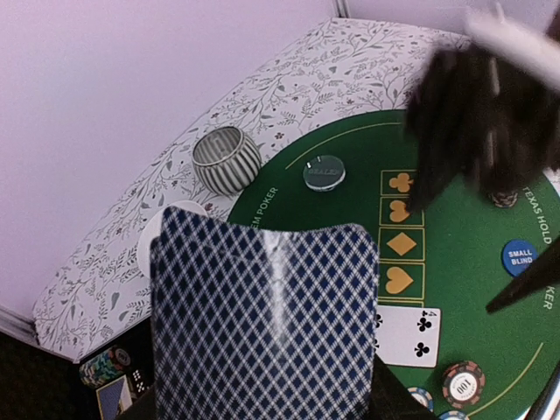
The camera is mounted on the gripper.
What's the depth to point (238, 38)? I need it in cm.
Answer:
61.3 centimetres.
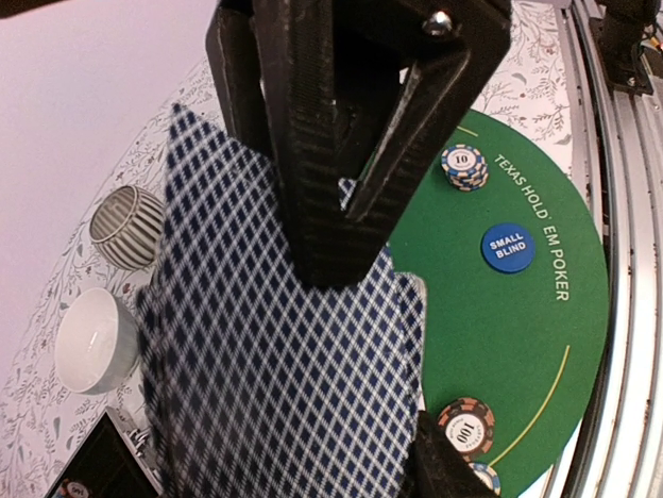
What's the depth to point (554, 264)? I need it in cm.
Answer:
27.0 centimetres.
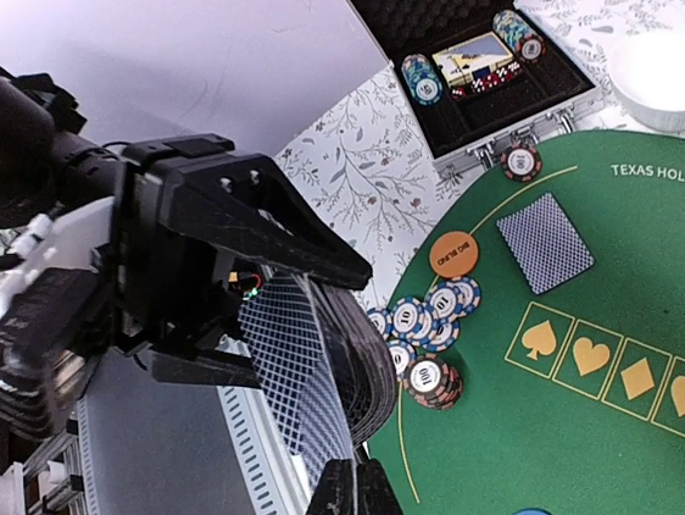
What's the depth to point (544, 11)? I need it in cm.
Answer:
47.4 centimetres.
